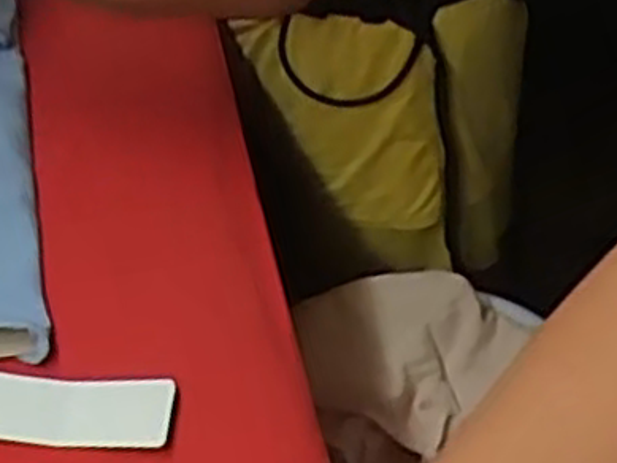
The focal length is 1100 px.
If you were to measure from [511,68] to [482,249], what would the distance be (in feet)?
0.612

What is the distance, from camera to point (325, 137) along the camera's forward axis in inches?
36.36

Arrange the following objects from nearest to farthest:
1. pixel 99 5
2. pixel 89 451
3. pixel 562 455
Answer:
pixel 562 455 < pixel 89 451 < pixel 99 5

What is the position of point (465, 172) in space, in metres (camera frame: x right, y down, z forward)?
(0.137, -0.052, 0.977)

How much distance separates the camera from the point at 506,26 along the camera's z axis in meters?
0.911

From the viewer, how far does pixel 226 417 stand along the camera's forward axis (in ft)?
2.122

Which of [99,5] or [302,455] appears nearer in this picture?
[302,455]

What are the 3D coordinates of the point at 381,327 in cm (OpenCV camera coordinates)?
(5.9, 7.9, 89.5)

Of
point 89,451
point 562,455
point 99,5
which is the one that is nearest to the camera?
point 562,455

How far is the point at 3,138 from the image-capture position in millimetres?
788

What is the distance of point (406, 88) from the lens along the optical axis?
0.883 meters

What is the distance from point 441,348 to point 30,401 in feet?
1.194

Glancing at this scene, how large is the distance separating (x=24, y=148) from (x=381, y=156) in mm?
303

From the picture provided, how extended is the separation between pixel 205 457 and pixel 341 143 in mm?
373

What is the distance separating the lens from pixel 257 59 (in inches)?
36.73

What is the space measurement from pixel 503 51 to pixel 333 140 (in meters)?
0.157

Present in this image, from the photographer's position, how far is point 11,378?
0.653 m

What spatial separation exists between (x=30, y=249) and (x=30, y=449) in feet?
0.498

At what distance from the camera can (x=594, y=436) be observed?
42.8cm

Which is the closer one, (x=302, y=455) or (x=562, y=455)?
(x=562, y=455)

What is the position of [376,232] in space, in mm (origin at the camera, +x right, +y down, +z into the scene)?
(61, 1, 1000)

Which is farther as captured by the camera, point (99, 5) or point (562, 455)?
point (99, 5)

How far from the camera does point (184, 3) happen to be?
0.729m
